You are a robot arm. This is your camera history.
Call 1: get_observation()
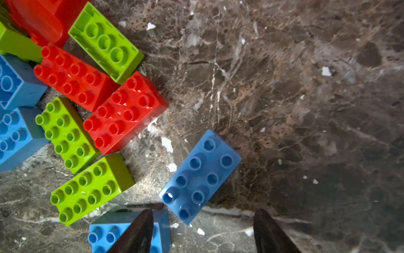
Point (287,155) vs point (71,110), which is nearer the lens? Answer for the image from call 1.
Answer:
point (287,155)
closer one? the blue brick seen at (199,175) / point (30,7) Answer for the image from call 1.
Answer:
blue brick seen at (199,175)
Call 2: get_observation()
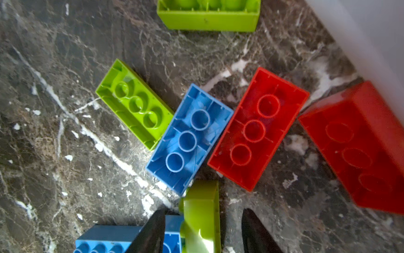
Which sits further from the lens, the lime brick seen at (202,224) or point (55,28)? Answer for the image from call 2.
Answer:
point (55,28)
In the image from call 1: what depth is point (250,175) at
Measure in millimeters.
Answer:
128
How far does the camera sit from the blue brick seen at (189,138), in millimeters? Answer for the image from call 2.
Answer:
110
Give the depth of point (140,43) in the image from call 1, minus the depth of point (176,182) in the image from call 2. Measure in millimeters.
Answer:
33
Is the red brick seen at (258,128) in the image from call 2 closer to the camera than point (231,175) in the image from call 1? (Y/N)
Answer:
Y
